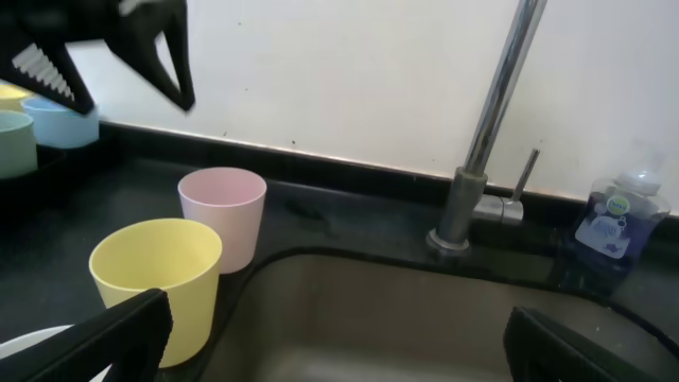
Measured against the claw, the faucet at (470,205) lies right.
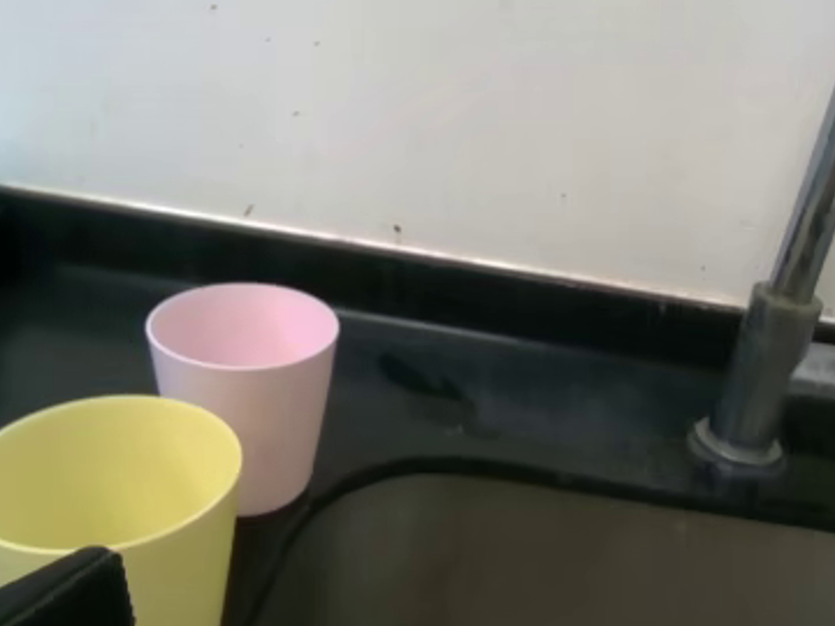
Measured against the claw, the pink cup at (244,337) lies left.
